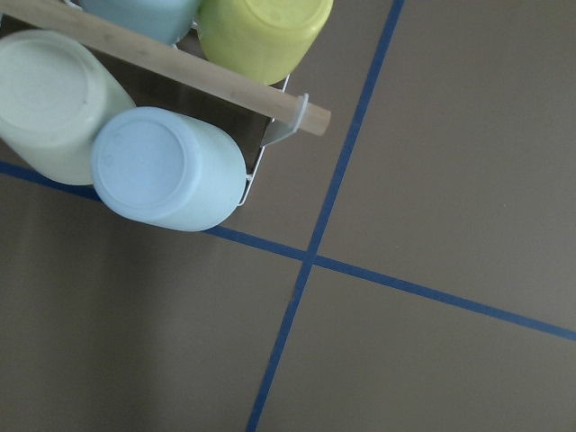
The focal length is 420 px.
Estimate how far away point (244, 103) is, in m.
0.196
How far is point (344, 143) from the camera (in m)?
0.381
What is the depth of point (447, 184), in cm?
40.4
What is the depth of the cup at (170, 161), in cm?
21.4
